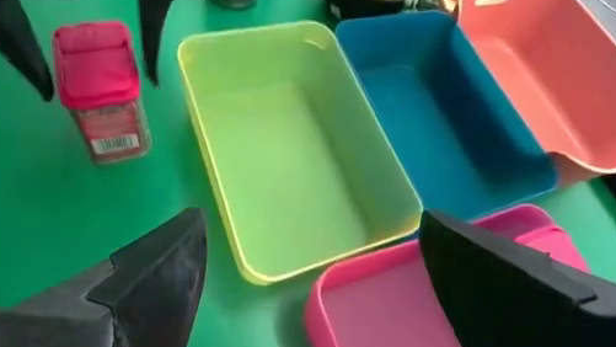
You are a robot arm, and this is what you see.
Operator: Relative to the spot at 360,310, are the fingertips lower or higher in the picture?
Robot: higher
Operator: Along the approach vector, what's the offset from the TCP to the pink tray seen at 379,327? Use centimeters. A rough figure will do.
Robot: ~13 cm
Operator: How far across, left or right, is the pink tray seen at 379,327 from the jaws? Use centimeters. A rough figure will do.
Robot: 6 cm right
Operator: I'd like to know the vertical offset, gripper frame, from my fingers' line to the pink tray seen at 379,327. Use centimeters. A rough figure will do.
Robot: 16 cm down
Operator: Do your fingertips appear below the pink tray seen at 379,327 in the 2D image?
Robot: no
